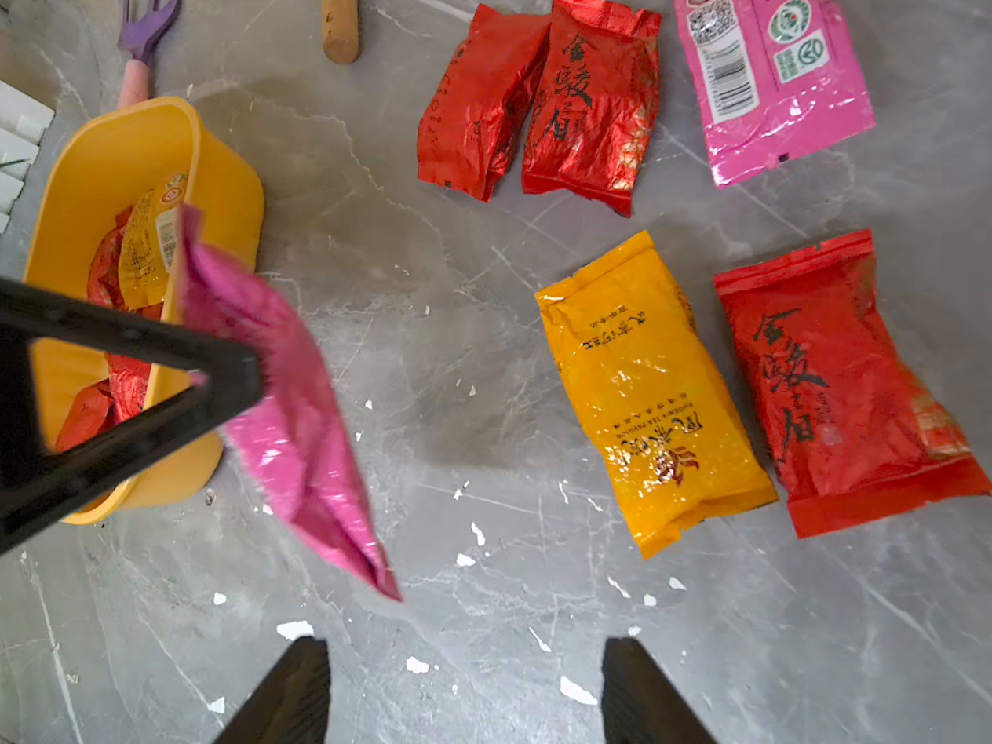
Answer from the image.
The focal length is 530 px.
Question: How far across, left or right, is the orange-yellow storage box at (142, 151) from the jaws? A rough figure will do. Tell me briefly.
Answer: For the orange-yellow storage box at (142, 151): 229mm left.

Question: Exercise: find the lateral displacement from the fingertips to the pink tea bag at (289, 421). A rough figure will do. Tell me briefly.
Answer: 54mm left to line up with the pink tea bag at (289, 421).

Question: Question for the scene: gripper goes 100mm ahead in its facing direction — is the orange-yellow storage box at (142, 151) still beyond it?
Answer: Yes

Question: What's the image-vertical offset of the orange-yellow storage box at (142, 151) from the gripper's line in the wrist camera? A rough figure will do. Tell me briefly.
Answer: Nudge it 46mm up.

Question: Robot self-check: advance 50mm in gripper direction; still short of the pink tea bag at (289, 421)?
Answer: Yes

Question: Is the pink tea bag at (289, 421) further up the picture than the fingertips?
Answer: Yes.

